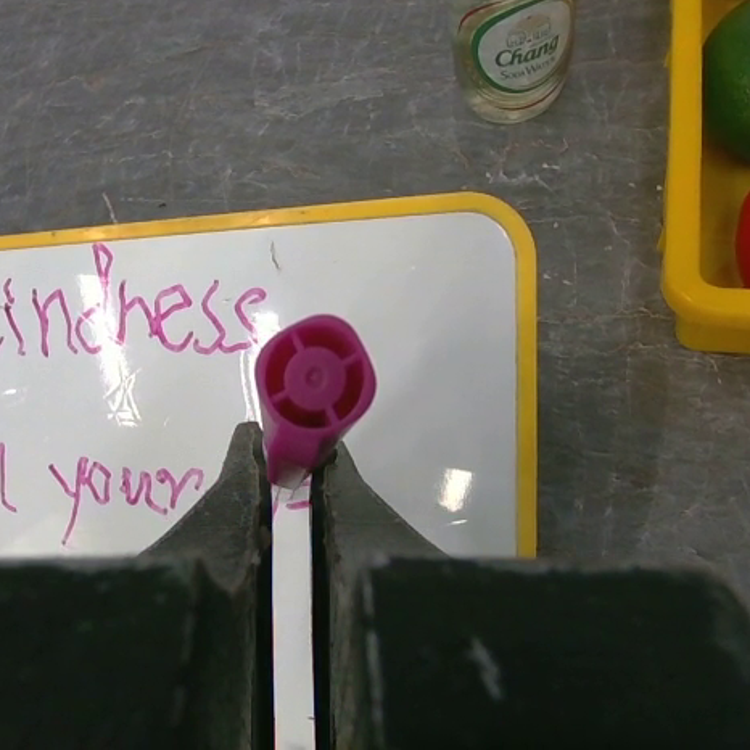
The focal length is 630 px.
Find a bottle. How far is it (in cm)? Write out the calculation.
Position in the image: (510, 21)
Opposite edges: (454, 50), (570, 50)
Size in the image = 570 − 454 = 116 px
Real size ≈ 6.2 cm
Distance from the camera = focal length × real size / size in the image = 630 × 6.2 / 116 = 33.7 cm
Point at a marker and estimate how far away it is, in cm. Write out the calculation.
Position in the image: (314, 370)
Opposite edges: (260, 407), (374, 393)
Size in the image = √((374 − 260)² + (407 − 393)²) = 115 px
Real size ≈ 1.3 cm
Distance from the camera = focal length × real size / size in the image = 630 × 1.3 / 115 = 7.1 cm
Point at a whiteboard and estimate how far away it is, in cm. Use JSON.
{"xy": [71, 367], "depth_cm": 25.1}
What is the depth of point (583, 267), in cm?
32.4
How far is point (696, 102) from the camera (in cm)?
27.5
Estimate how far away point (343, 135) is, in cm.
41.8
